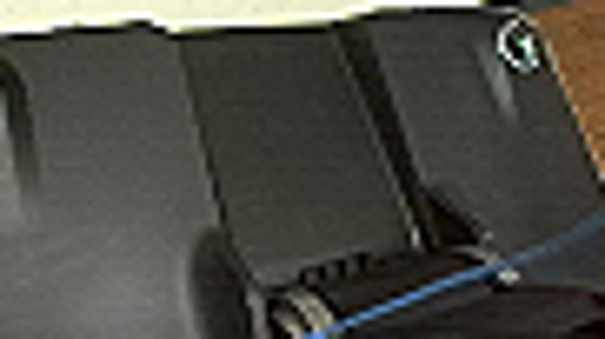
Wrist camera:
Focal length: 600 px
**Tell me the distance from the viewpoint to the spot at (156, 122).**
About 46.4 cm

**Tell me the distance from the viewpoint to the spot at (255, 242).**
About 49.4 cm

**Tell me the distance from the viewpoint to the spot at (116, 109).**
About 45.5 cm

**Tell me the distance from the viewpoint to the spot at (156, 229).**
About 44.1 cm

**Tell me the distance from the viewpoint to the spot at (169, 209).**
About 44.8 cm

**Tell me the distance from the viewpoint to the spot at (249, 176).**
About 51.3 cm

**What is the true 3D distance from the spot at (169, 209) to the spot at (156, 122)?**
About 6.9 cm

